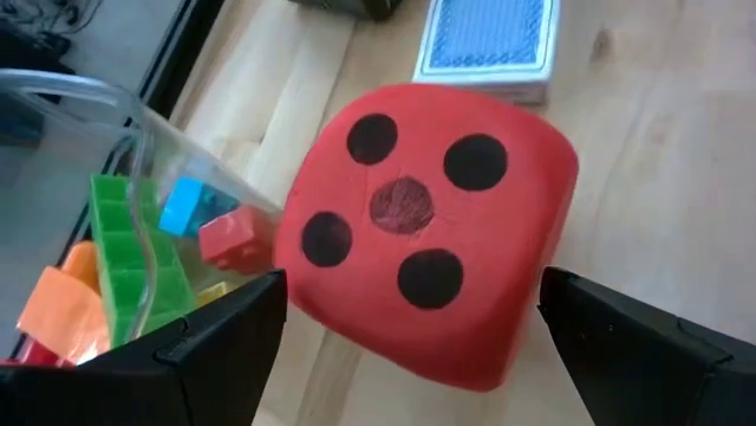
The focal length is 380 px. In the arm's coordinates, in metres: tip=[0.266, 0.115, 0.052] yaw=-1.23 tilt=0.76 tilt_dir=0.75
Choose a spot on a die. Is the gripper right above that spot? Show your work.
Die: at (412, 225)
Where the gripper would land: (416, 283)
Offset right in the picture ≈ 0.003 m
Offset up in the picture ≈ 0.014 m
Picture right, in the arm's axes = (cos(yaw), sin(yaw)) = (cos(-1.23), sin(-1.23)) = (0.334, -0.942)
Picture up, in the arm's axes = (-sin(yaw), cos(yaw)) = (0.942, 0.334)
Move = offset right × picture right + offset up × picture up = 0.003 × (0.334, -0.942) + 0.014 × (0.942, 0.334) = (0.014, 0.002) m
New position = tip + move = (0.266, 0.115) + (0.014, 0.002) = (0.280, 0.117) m
Length of the move = √(0.014² + 0.002²) = 0.014 m
Lined up (within 0.02 m)? 0.014 < 0.02, so yes
